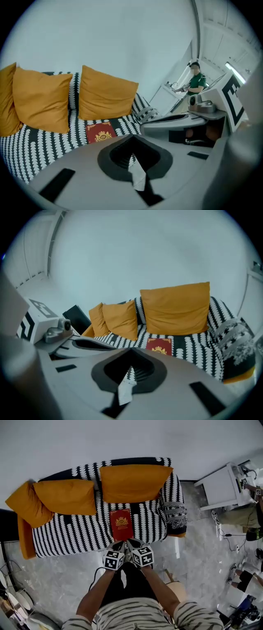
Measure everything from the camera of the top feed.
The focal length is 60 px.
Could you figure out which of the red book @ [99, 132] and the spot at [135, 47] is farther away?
Between the red book @ [99, 132] and the spot at [135, 47], the more distant from the lens is the spot at [135, 47].
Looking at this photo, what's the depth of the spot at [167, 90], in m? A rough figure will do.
The depth of the spot at [167, 90] is 1.17 m.
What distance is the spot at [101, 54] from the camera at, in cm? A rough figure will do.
From the lens, the spot at [101, 54] is about 37 cm away.
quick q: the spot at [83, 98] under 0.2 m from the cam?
No
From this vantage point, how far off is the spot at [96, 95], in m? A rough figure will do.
Along the camera's viewing axis, the spot at [96, 95] is 0.38 m out.
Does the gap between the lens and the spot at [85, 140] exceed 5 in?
Yes
